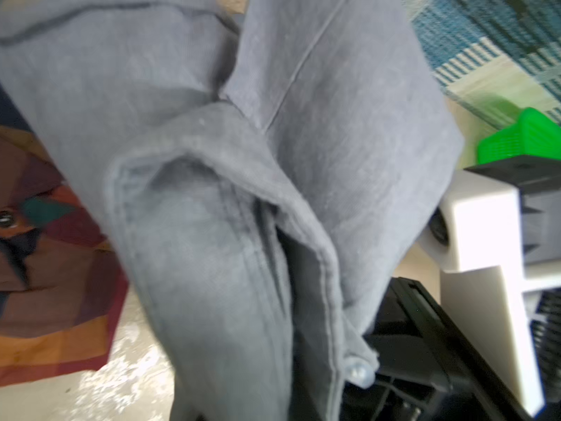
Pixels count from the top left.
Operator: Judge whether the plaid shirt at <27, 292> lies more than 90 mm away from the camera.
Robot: Yep
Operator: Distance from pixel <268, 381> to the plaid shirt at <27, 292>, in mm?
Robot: ~234 mm
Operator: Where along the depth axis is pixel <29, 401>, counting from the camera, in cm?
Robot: I'd say 20.6 cm.
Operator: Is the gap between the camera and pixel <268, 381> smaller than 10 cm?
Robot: Yep
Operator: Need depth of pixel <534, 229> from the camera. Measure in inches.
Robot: 3.4 in from the camera.
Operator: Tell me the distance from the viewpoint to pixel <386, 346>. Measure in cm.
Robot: Its depth is about 11.6 cm.
